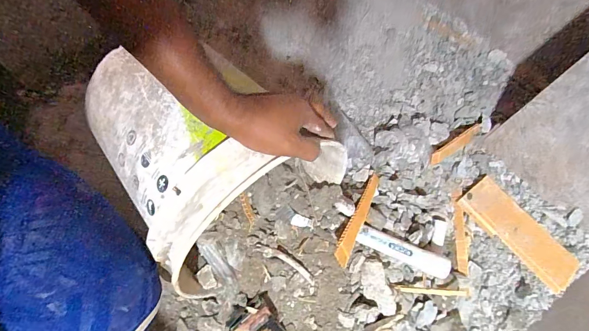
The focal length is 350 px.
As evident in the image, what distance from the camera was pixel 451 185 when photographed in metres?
0.717

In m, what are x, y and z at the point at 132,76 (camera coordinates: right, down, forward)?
(-0.226, -0.124, 0.482)

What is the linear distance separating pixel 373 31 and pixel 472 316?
2.217 ft

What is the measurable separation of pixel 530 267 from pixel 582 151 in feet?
0.772

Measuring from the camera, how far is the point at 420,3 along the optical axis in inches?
36.54

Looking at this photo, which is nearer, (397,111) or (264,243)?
(264,243)

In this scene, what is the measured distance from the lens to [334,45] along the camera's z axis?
2.778 ft

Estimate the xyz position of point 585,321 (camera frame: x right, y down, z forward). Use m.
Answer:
(0.487, 0.261, 0.578)

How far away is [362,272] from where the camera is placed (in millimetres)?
573

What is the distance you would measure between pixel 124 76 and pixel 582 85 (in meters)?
0.732

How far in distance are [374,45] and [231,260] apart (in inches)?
24.86

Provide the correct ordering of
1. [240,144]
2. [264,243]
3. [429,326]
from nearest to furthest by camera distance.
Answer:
1. [240,144]
2. [264,243]
3. [429,326]

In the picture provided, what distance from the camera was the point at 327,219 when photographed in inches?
23.00

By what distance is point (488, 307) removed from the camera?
627mm

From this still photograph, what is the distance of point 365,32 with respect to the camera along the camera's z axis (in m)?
0.877

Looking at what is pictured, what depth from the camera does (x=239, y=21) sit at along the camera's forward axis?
2.833ft

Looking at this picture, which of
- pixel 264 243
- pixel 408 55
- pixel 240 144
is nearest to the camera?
pixel 240 144

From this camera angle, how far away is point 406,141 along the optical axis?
26.98 inches

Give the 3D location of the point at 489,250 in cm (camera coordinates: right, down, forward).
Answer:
(38.1, 16.6, 67.3)

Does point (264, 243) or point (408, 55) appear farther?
point (408, 55)

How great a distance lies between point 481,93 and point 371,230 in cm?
47.8

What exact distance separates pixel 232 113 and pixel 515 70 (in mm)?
797
